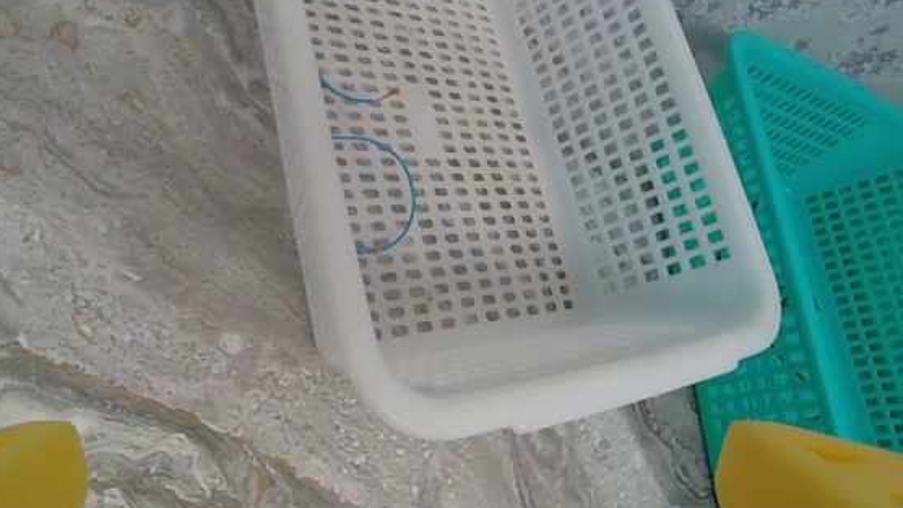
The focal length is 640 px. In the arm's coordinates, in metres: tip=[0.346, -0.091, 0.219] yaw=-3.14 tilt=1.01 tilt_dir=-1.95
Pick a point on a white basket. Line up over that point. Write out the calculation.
White basket: pixel (546, 380)
Going straight down, the gripper lands at: (138, 501)
Offset right in the image ≈ 0.122 m
Offset up in the image ≈ 0.043 m
Image right, in the arm's axes = (cos(yaw), sin(yaw)) = (cos(-3.14), sin(-3.14)) = (-1.000, -0.002)
Image up, in the arm's axes = (-sin(yaw), cos(yaw)) = (0.002, -1.000)
Move = offset right × image right + offset up × image up = 0.122 × (-1.000, -0.002) + 0.043 × (0.002, -1.000) = (-0.122, -0.043) m
Target = tip + move = (0.346, -0.091) + (-0.122, -0.043) = (0.224, -0.134) m
Distance to move = √((-0.122)² + (-0.043)²) = 0.129 m
Lined up already (within 0.02 m)? 0.129 ≥ 0.02, so no
